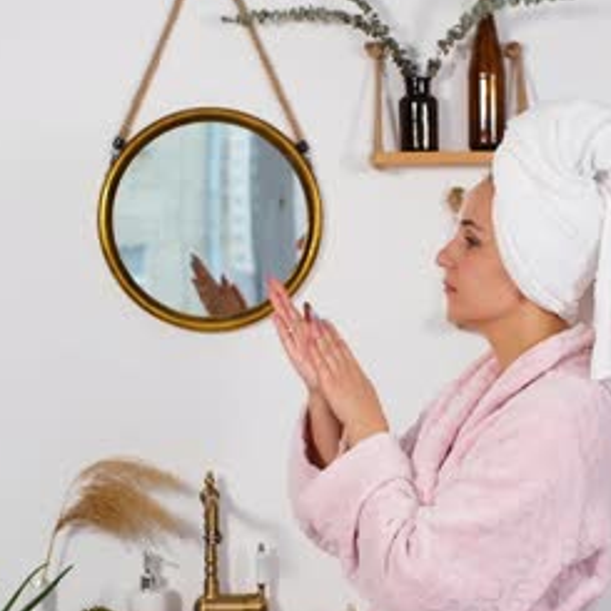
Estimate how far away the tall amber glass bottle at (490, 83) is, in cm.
290.2
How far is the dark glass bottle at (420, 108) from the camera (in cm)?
288.7
